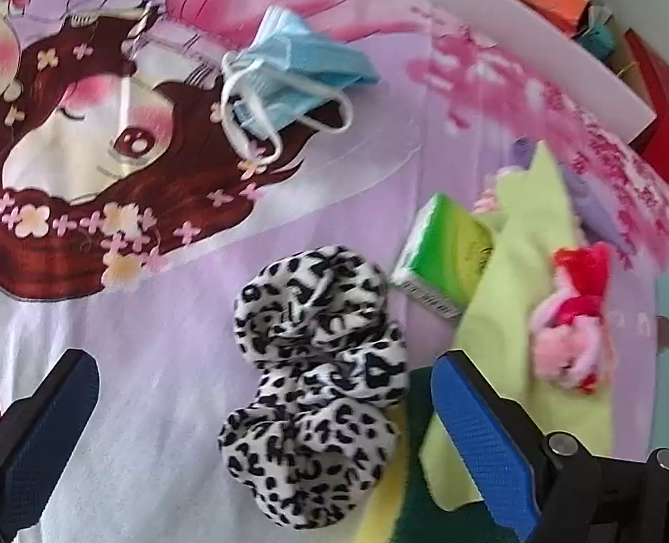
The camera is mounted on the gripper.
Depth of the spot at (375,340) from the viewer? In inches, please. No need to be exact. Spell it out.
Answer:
Five inches
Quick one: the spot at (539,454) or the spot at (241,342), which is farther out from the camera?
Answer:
The spot at (241,342)
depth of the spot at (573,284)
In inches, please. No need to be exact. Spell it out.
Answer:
Six inches
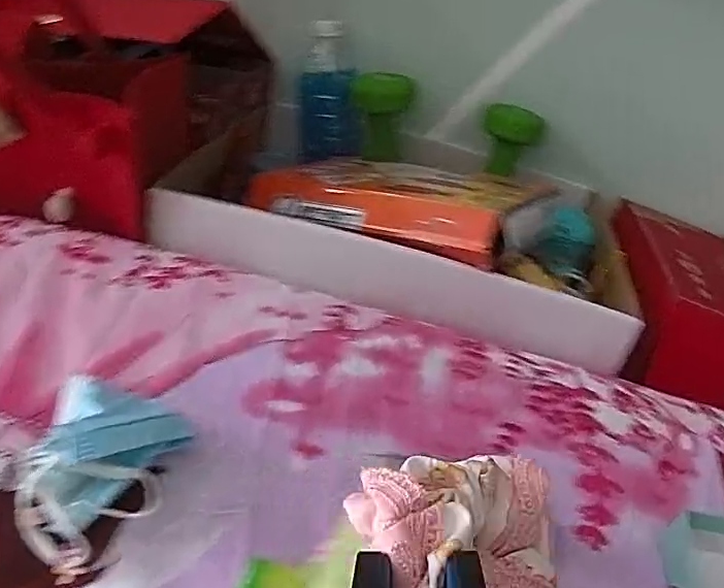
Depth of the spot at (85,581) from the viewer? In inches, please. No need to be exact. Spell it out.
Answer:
Ten inches
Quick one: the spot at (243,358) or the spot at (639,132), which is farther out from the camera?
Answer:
The spot at (639,132)
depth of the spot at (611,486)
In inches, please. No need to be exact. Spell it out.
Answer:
Fourteen inches
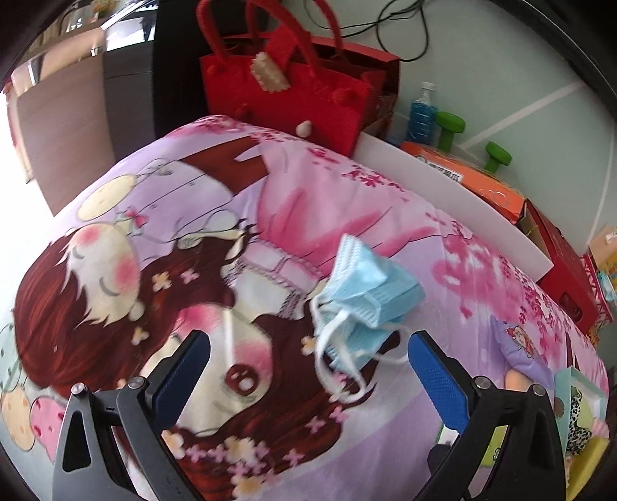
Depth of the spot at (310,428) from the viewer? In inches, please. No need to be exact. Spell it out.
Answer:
Four inches
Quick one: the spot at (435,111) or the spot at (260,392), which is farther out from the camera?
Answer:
The spot at (435,111)
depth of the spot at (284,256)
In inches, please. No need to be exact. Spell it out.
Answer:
Seven inches
